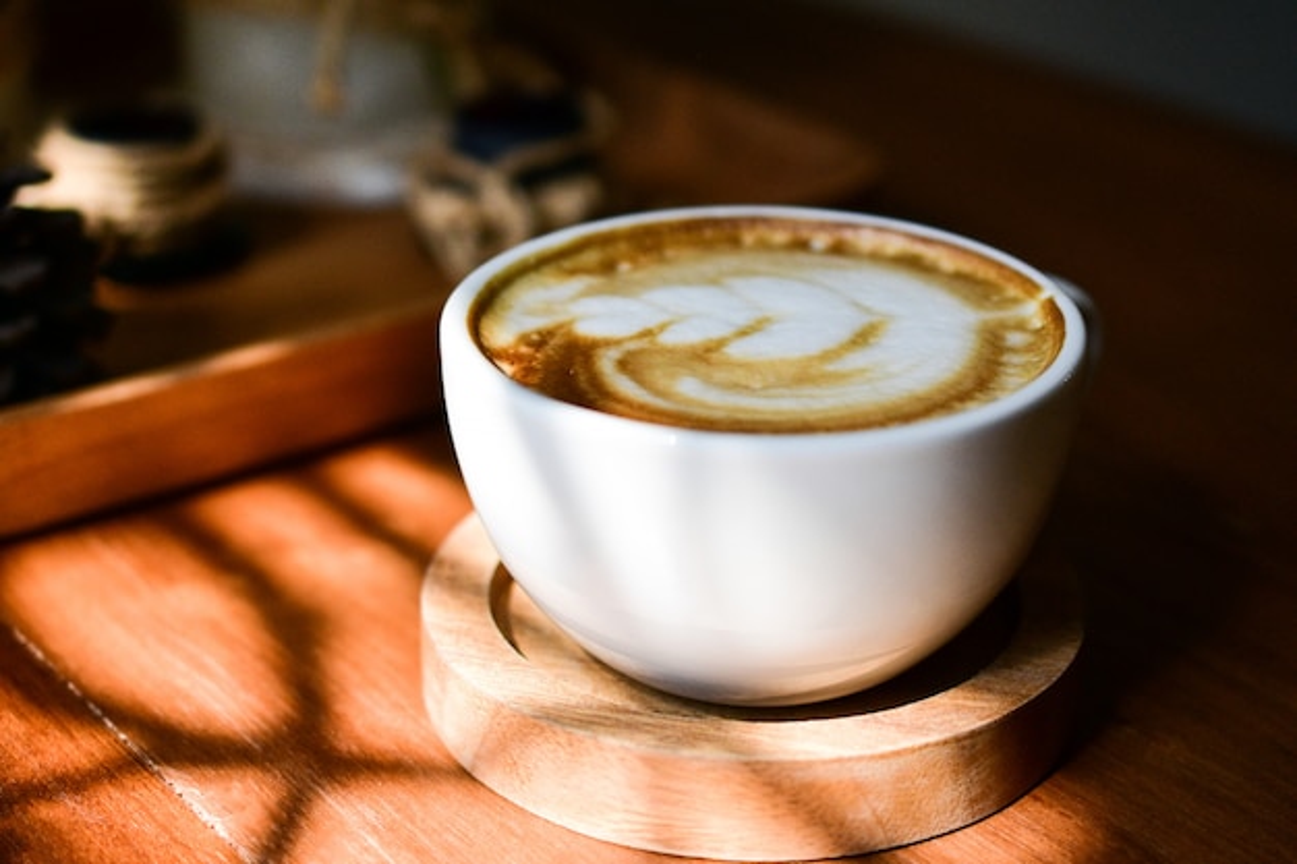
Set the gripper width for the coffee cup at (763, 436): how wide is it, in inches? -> 3.9
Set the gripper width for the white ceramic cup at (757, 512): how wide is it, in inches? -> 3.4
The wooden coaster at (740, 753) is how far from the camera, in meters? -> 0.363
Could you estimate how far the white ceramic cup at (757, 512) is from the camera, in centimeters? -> 34.3
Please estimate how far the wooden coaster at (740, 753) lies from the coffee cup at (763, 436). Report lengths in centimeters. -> 5.4
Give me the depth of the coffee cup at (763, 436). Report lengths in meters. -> 0.342
